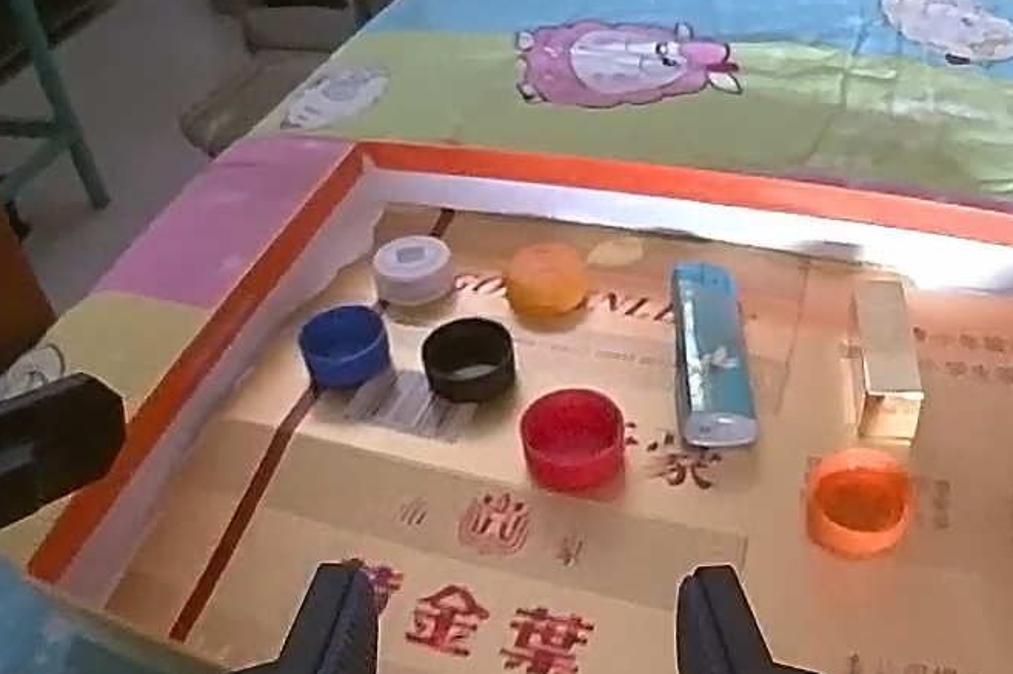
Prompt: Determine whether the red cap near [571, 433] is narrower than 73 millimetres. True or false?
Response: true

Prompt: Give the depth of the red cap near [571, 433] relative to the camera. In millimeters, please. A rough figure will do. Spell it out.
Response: two hundred eighty-five millimetres

